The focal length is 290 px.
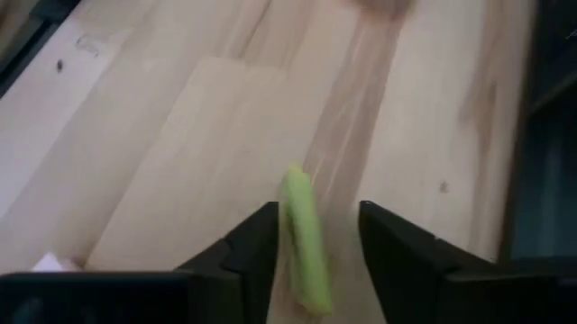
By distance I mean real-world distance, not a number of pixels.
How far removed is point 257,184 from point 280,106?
39 mm

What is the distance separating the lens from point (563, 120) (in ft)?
0.381

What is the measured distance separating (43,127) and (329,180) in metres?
0.140

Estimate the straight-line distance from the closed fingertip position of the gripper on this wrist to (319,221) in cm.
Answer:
0.3

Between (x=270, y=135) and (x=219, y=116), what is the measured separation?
1.05 inches

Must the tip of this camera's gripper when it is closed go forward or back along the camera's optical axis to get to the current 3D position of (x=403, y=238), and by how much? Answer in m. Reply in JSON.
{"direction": "back", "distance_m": 0.037}

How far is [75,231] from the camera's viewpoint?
0.119 metres

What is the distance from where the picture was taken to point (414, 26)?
146 mm

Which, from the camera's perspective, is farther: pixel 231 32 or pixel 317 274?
pixel 231 32

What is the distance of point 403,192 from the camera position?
0.115 meters

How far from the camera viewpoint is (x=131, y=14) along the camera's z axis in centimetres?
16.4

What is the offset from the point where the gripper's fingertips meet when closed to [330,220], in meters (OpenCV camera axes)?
(0.005, 0.003, 0.004)

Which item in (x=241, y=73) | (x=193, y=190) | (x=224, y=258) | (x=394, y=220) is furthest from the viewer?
(x=241, y=73)

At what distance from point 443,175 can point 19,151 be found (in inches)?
7.51

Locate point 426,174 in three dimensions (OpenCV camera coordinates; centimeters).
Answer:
(5.5, 0.4, 11.7)

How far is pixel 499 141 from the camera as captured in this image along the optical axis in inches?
4.71

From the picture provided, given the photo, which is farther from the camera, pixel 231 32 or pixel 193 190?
pixel 231 32

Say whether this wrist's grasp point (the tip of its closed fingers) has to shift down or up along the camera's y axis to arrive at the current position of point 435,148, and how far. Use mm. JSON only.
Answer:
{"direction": "up", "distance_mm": 25}

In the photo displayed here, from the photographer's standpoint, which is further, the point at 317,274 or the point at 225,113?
the point at 225,113

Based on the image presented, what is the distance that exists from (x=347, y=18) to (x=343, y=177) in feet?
0.289

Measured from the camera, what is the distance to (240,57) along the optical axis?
0.147 metres

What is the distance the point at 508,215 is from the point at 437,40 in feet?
0.287

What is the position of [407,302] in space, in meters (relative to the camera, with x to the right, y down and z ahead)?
(0.028, 0.033, 0.069)

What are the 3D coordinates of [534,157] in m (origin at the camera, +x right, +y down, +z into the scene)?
(0.096, -0.002, 0.114)

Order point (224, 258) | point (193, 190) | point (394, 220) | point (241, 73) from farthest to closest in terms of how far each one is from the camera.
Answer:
point (241, 73)
point (193, 190)
point (394, 220)
point (224, 258)

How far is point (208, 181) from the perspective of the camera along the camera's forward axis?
0.123m

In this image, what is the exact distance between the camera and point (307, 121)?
13.0cm
